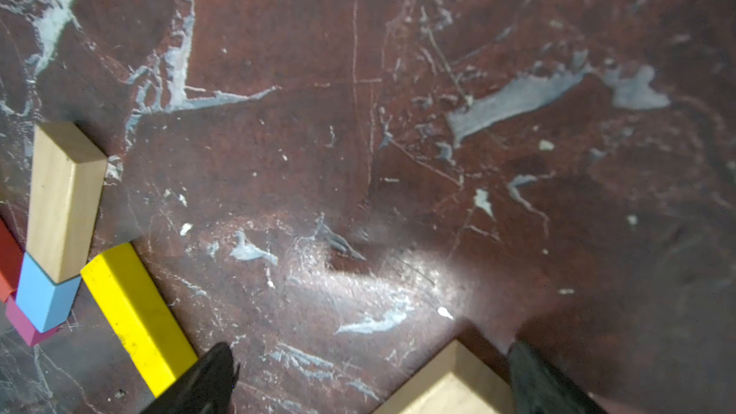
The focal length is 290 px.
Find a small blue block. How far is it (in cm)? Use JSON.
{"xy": [43, 298], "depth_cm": 18.4}
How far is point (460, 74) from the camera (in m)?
0.082
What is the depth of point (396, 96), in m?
0.090
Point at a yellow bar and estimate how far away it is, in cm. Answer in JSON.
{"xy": [115, 276], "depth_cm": 14.9}
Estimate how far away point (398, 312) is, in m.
0.109
